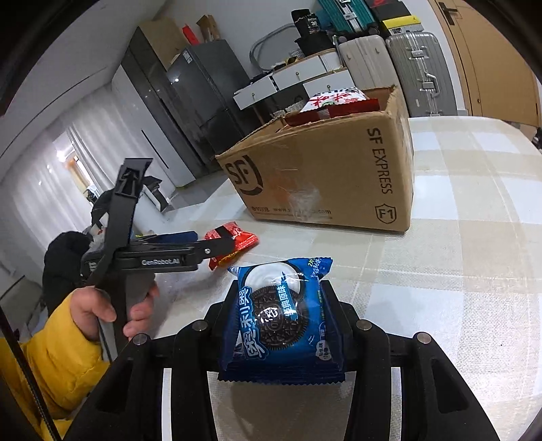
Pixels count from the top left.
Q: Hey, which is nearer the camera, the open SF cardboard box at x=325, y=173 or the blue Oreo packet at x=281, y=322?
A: The blue Oreo packet.
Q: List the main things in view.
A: blue snack packet, red packet, cardboard box, table, suitcases, black grippers, a person's hand
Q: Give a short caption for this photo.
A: Two black grippers reaching for snack packets on a table
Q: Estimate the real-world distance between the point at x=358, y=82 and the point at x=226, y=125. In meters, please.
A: 1.21 metres.
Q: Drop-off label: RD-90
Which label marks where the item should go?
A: The item should go to the spot labelled RD-90.
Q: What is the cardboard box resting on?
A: the table
